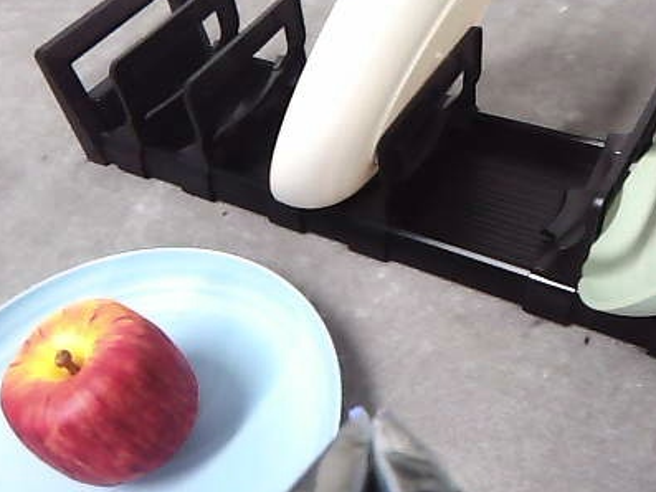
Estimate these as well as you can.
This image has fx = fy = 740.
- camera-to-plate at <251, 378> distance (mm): 355
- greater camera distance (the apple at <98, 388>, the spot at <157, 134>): spot at <157, 134>
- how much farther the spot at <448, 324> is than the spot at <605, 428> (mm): 53
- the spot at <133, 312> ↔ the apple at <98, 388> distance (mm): 41
